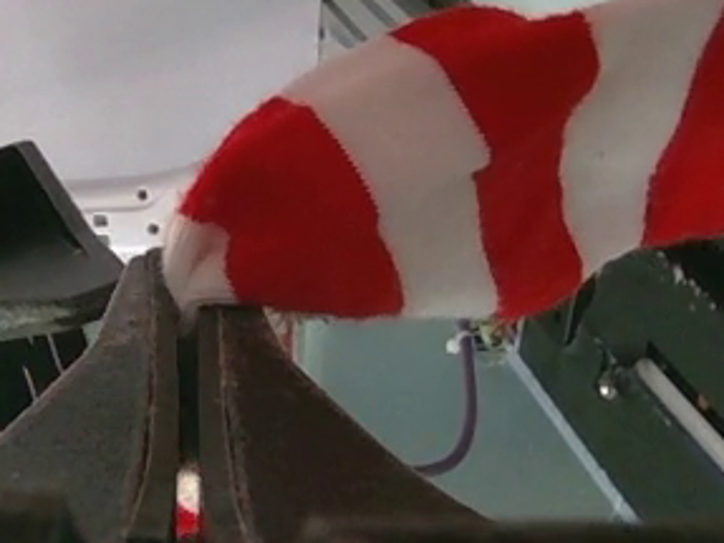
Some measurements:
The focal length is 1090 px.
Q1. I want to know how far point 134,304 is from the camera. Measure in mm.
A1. It's about 117 mm away.

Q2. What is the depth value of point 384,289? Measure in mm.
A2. Point 384,289 sits about 142 mm away.

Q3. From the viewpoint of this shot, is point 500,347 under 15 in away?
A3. No.

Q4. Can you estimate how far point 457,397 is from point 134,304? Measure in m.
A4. About 0.583 m, straight-line.

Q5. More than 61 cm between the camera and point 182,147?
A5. Yes.

